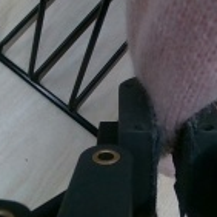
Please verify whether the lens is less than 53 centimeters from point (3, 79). yes
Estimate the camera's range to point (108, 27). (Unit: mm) approximately 228 millimeters
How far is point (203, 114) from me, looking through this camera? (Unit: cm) approximately 8.9 centimeters
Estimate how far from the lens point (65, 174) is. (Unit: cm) approximately 20.6 centimeters
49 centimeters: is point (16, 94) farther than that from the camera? no
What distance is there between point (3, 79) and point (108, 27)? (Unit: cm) approximately 7.7 centimeters
